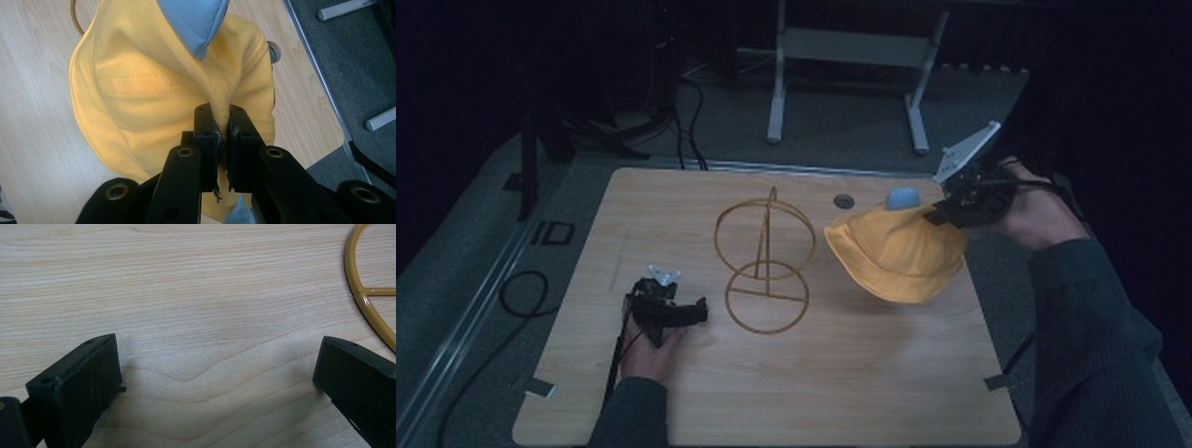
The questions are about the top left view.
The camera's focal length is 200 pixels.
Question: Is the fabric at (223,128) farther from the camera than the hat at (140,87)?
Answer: Nope

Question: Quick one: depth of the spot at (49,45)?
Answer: About 32.4cm

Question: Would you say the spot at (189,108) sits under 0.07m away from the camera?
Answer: Nope

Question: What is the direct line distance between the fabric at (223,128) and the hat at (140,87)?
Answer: About 6.0cm

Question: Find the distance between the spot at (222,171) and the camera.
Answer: About 9.5cm

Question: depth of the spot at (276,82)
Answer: About 42.1cm

